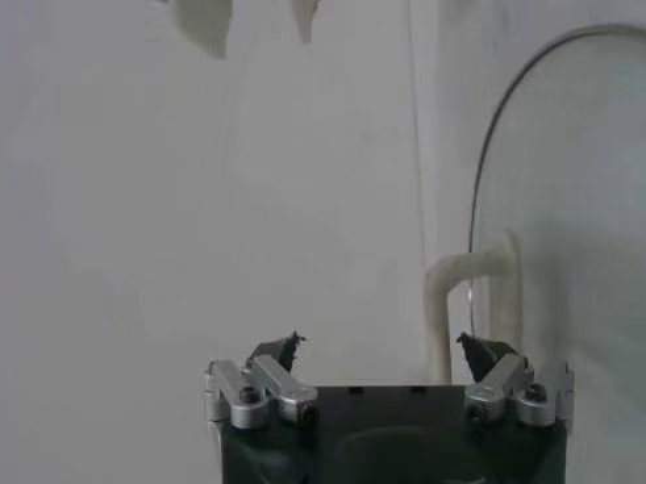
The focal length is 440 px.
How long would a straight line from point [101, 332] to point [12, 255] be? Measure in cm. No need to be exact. ~14 centimeters
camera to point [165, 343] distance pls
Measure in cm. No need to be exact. ~56 centimeters
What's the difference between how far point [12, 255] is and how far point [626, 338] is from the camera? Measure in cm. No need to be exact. ~39 centimeters
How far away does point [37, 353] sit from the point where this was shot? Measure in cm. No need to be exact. ~55 centimeters
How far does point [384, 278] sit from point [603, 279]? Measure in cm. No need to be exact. ~39 centimeters
